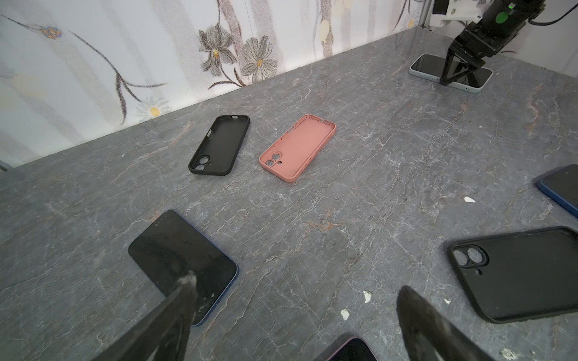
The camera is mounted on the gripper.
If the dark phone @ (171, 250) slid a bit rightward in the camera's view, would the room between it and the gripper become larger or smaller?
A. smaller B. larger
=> A.
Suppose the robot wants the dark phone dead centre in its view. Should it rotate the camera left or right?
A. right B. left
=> B.
